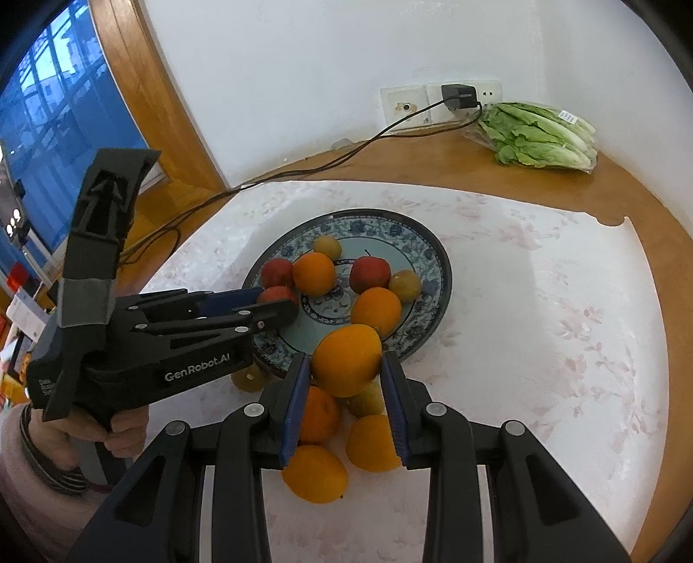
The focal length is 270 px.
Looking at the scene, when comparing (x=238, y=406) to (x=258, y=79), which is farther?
(x=258, y=79)

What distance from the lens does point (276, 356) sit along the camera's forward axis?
0.186 m

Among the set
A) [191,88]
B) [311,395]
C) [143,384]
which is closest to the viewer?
[143,384]

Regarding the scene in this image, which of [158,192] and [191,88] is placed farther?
[158,192]

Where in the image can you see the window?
(56, 130)

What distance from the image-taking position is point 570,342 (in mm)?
138

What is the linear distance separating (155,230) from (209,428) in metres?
0.561

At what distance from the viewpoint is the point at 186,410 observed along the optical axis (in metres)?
0.186

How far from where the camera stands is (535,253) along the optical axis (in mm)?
194

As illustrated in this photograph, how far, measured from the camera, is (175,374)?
0.298ft

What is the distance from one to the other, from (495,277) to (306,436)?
7.15 inches

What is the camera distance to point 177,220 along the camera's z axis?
45.2 centimetres

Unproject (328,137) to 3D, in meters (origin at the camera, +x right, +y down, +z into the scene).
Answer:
(-0.028, -0.286, 0.434)

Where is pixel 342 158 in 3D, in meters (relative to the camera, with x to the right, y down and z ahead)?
(-0.002, -0.223, 0.407)

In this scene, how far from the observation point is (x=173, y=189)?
42.2 cm

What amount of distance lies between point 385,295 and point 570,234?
0.212 meters

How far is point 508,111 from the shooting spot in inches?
11.12

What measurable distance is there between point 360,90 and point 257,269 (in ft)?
1.234
